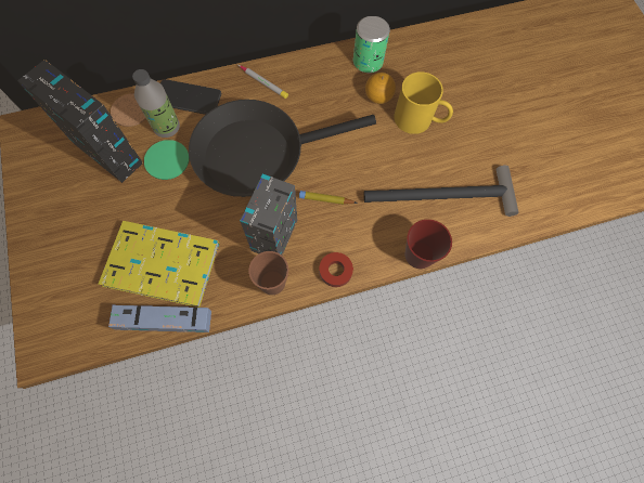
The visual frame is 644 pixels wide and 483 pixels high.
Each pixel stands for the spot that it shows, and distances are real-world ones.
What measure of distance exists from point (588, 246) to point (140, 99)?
66.18 inches

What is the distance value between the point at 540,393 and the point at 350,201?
1.125 metres

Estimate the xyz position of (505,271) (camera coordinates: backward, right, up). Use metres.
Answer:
(-1.796, 0.695, -0.113)

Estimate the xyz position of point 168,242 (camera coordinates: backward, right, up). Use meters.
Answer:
(-0.966, -0.311, -0.001)

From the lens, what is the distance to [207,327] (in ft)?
2.984

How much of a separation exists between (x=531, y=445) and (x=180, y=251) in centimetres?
134.6

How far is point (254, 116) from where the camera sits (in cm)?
107.8

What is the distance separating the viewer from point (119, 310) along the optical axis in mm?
901

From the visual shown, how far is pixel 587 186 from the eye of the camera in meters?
1.048

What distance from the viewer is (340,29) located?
1.291m

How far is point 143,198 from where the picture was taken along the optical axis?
1.018 meters

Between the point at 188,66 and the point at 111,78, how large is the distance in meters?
0.196

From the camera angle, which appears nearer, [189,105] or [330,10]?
[189,105]

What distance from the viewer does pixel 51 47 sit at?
108.2cm

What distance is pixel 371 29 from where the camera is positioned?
1.046 meters

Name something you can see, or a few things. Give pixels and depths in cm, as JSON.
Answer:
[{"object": "hammer", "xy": [454, 193], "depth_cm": 101.0}, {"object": "can", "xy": [371, 43], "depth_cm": 104.5}, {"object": "box", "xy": [270, 216], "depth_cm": 82.8}, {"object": "book", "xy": [159, 263], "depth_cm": 95.0}]

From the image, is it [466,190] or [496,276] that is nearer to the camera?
[466,190]

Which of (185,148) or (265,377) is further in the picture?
(265,377)
